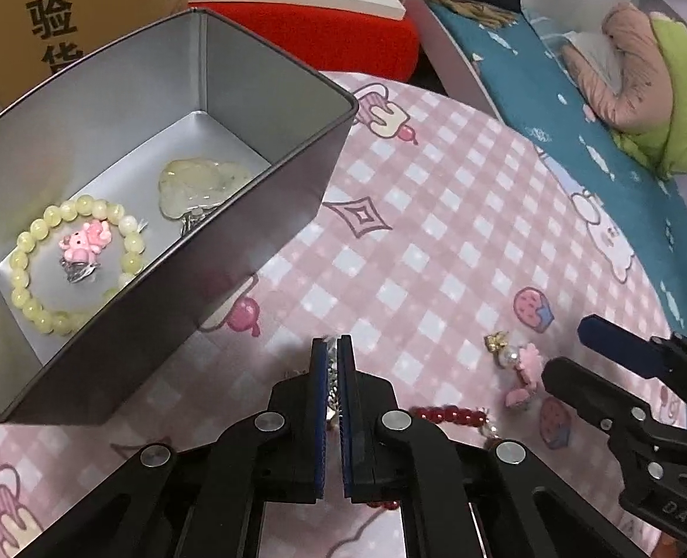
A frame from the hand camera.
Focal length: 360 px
I'd like the distance from the camera to the metal tin at pixel (40, 391). Answer in cm. Tell me briefly.
Answer: Approximately 6.0 centimetres.
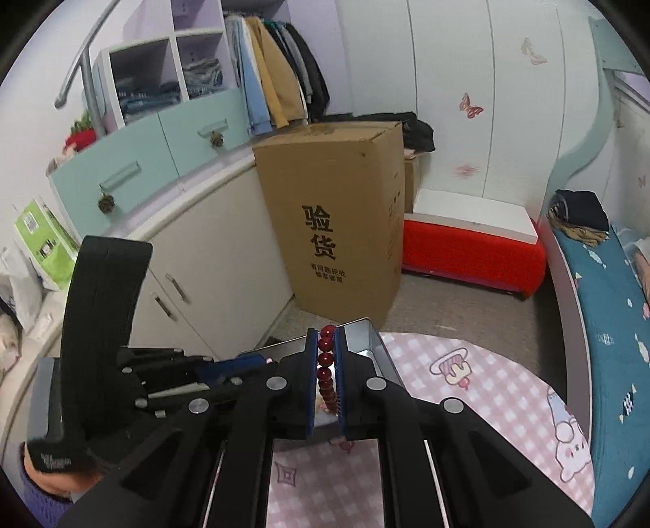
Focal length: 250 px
I'd like the distance from the camera to pixel (233, 114). Answer in cm. Tell me briefly.
Answer: Approximately 75.7 centimetres.
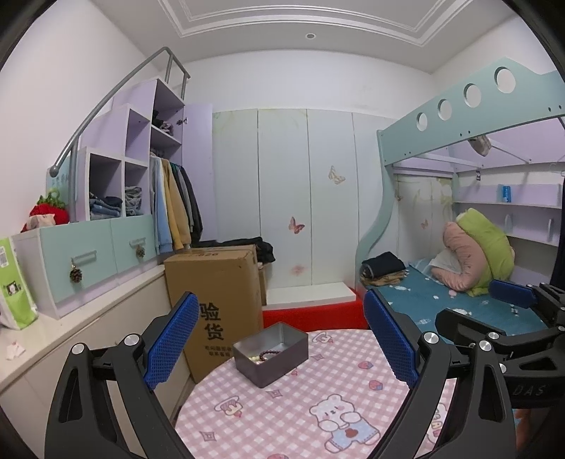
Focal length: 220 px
I'd like the distance from the camera to pixel (302, 295). Answer in cm. Tell me briefly.
Answer: Approximately 154.2 centimetres.
